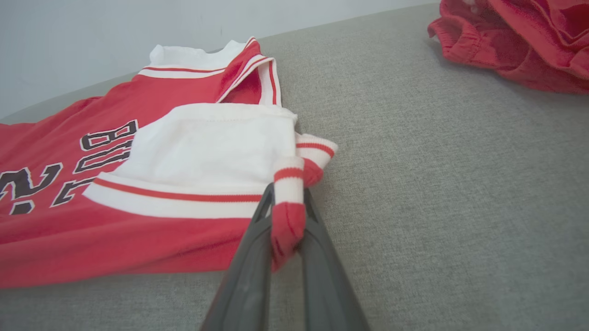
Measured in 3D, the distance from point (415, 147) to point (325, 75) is 0.121 m.
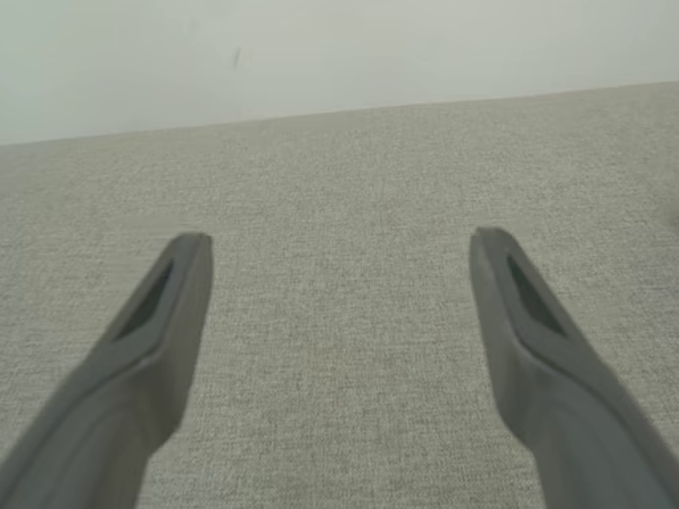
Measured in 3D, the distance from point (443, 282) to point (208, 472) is 0.120 m.
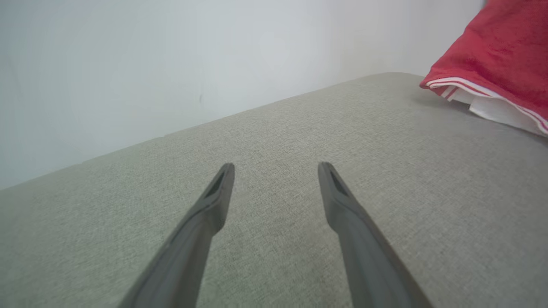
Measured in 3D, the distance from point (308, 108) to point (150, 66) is 0.343 m.
